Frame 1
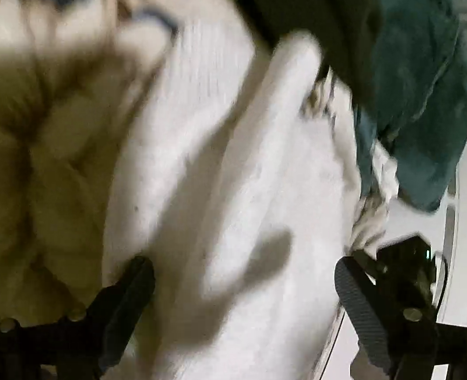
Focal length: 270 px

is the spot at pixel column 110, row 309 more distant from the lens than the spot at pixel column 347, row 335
Nope
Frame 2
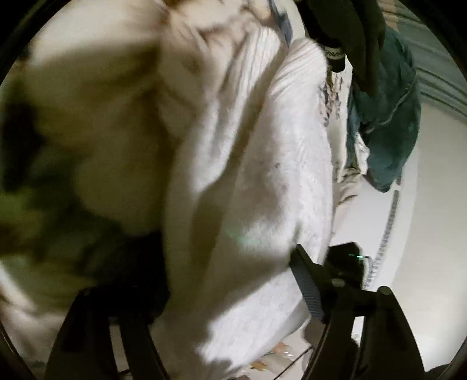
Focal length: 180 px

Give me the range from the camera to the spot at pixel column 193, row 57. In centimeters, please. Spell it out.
Six centimetres
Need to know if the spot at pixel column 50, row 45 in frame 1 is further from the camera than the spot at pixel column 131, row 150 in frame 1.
Nope
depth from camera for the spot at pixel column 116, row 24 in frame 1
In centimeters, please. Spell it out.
Ten centimetres
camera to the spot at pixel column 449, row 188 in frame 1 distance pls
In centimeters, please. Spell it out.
Seventy-nine centimetres
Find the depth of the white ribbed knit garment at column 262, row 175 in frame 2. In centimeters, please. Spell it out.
Nine centimetres
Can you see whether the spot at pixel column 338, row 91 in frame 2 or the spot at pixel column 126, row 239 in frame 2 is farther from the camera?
The spot at pixel column 338, row 91 in frame 2
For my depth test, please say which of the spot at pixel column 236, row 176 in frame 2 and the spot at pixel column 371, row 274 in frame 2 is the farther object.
The spot at pixel column 371, row 274 in frame 2
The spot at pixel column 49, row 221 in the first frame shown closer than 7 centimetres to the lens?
Nope
